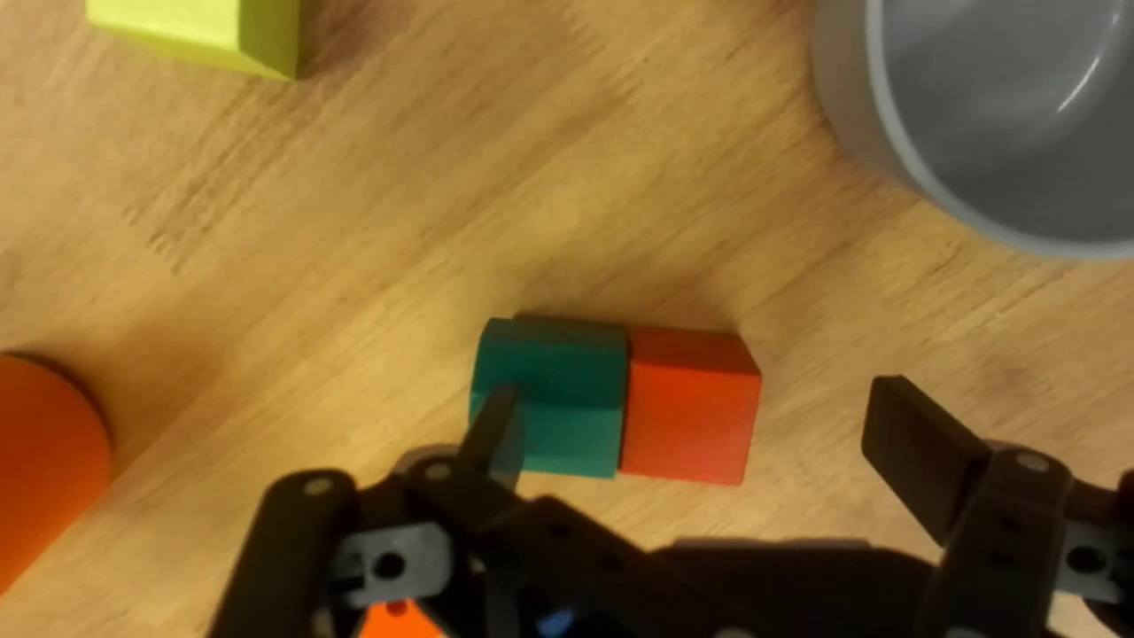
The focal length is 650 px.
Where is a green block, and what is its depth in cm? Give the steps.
Location: (561, 357)
Edge pixels: (472, 388), (625, 403)
Span in the image = √((625 − 472)² + (403 − 388)²) = 154 px
Actual span ≈ 3.7 cm
Distance from the camera = focal length × actual span ÷ span in the image = 650 × 3.7 ÷ 154 = 15.6 cm
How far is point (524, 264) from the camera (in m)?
0.18
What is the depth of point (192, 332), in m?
0.20
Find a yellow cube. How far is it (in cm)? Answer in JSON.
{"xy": [230, 34], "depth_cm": 14.0}
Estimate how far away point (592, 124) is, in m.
0.17
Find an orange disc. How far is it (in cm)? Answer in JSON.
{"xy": [53, 432], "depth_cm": 18.5}
